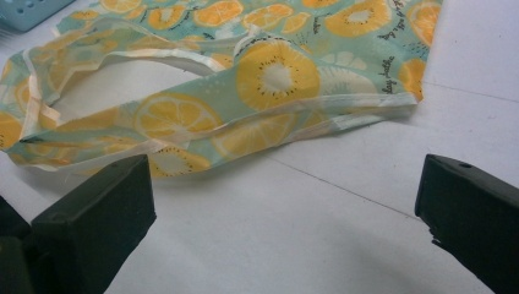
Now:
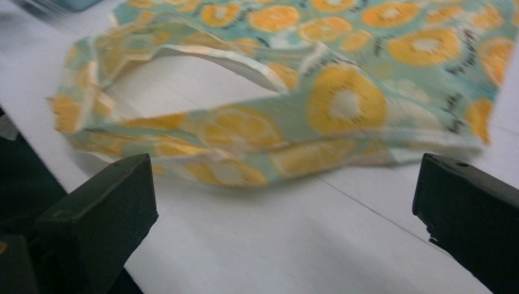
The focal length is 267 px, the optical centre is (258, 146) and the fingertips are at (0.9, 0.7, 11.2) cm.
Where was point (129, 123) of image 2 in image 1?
[64, 126]
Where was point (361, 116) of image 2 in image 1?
[294, 87]
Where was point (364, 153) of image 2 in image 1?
[307, 125]
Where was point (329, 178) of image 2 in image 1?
[277, 155]
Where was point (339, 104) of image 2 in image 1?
[270, 78]
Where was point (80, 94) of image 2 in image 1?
[21, 110]
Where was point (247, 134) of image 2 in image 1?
[185, 120]
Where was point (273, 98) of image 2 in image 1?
[202, 80]
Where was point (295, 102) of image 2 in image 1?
[224, 81]
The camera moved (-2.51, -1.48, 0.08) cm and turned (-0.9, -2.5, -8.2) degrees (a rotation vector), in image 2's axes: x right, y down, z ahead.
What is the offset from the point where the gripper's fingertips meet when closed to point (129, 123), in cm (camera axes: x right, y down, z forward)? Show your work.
Match in image 1: (64, 126)
Lens distortion: small
With the camera's turn undone = (64, 126) rotated by (0.9, 2.5, 8.2) degrees = (86, 97)
Parallax in x = 86 - 129 = -43 px
Pixels from centre = 86 - 258 = -172 px
Depth = (focal length * move right - pixels from centre * move ahead) / parallax = (267 * (-2.51) - (-172) * 0.08) / (-43) = (-670.17 - (-13.76)) / (-43) = -656.41 / (-43) = 15.3 cm
Right of the camera = (x - centre x) * depth / focal length = (129 - 258) * 15.3 / 267 = -7.4 cm
Down from the camera = (y - centre y) * depth / focal length = (123 - 146) * 15.3 / 267 = -1.3 cm
From the fingertips = (right, down, depth) - fingertips = (-7.4, -1.3, 15.3) - (0.9, 0.7, 11.2) = (-8.3, -2.0, 4.1) cm
Would the fingertips close on that exact spot? no
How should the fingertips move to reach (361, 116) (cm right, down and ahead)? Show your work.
Match in image 1: (294, 87)
Lens distortion: small
With the camera's turn undone = (294, 87) rotated by (0.9, 2.5, 8.2) degrees = (315, 89)
Parallax in x = 315 - 361 = -46 px
Pixels from centre = 315 - 258 = 57 px
Depth = (focal length * move right - pixels from centre * move ahead) / parallax = (267 * (-2.51) - 57 * 0.08) / (-46) = (-670.17 - 4.56) / (-46) = -674.73 / (-46) = 14.7 cm
Right of the camera = (x - centre x) * depth / focal length = (361 - 258) * 14.7 / 267 = 5.7 cm
Down from the camera = (y - centre y) * depth / focal length = (116 - 146) * 14.7 / 267 = -1.7 cm
From the fingertips = (right, down, depth) - fingertips = (5.7, -1.7, 14.7) - (0.9, 0.7, 11.2) = (4.8, -2.4, 3.5) cm
Would the fingertips close on that exact spot? no
